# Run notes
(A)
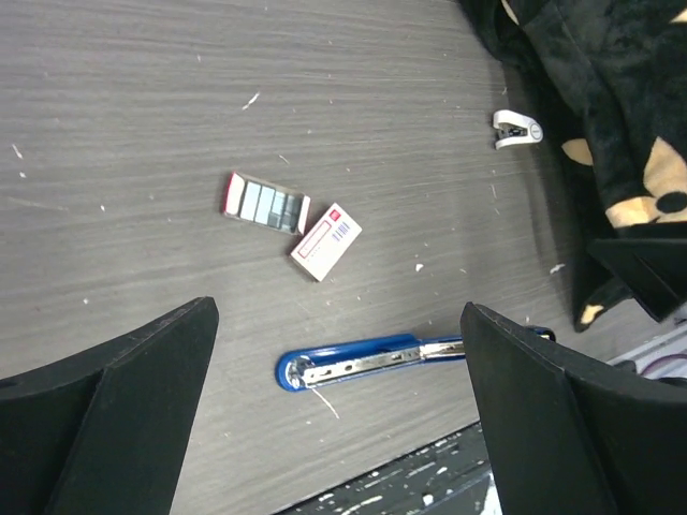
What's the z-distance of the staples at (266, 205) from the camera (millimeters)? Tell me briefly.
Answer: Approximately 382 millimetres.
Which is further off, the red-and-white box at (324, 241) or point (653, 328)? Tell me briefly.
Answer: Point (653, 328), by depth.
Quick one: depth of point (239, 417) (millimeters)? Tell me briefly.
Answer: 366 millimetres from the camera.
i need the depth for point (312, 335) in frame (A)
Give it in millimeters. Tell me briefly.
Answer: Depth: 402 millimetres.
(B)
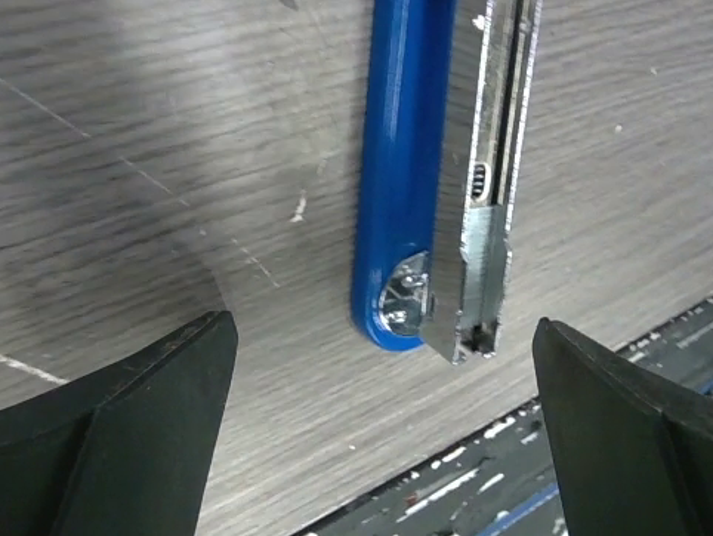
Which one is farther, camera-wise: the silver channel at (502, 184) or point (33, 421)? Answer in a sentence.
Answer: The silver channel at (502, 184) is more distant.
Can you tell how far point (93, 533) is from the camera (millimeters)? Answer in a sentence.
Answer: Point (93, 533) sits about 82 millimetres away.
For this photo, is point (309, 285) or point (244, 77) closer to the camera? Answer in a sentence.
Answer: The nearer one is point (244, 77).
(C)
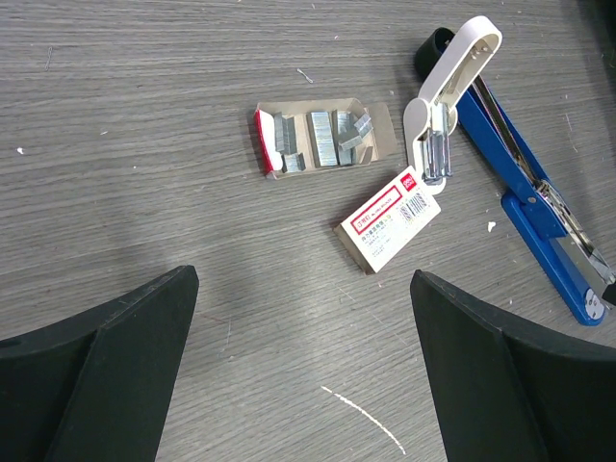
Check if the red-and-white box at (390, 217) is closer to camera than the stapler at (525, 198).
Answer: Yes
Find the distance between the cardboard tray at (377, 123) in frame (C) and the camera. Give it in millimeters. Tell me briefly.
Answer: 247 millimetres or so.
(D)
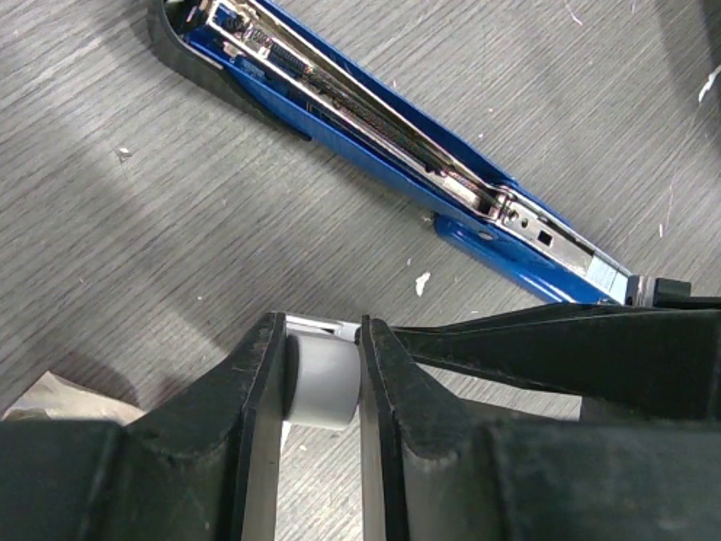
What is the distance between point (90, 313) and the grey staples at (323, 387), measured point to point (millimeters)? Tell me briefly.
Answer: Somewhere around 81 millimetres.
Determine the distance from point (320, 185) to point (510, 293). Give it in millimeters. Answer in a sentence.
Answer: It's about 121 millimetres.
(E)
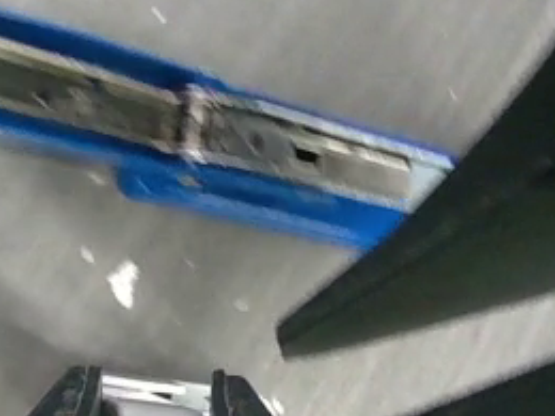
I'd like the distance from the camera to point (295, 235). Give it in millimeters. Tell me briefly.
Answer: Around 241 millimetres.
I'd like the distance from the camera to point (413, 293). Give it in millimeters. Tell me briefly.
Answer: About 168 millimetres from the camera.
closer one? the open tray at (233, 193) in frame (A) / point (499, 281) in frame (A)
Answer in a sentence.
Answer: The closer one is the open tray at (233, 193) in frame (A).
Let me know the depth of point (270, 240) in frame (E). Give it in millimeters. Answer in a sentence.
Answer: It's about 237 millimetres away.
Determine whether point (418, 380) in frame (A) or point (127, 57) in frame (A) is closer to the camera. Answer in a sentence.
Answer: The closer one is point (127, 57) in frame (A).
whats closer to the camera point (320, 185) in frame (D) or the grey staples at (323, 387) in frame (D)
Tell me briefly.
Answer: Should be the grey staples at (323, 387) in frame (D).
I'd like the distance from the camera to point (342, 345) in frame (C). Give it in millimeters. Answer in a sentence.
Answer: It's about 234 millimetres away.
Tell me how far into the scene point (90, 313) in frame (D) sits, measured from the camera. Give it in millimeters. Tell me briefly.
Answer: 168 millimetres.
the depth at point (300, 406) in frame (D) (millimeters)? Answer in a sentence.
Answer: It's 136 millimetres away.
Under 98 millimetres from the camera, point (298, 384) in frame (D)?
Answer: No
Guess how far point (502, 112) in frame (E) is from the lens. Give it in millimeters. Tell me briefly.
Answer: Depth: 153 millimetres.
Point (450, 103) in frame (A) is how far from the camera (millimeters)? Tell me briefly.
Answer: Approximately 501 millimetres.
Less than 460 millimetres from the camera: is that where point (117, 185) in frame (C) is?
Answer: Yes
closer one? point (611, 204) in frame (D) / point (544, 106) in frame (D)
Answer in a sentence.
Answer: Point (544, 106) in frame (D) is nearer the lens.
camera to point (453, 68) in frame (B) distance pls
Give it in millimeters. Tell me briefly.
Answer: 132 millimetres, roughly.
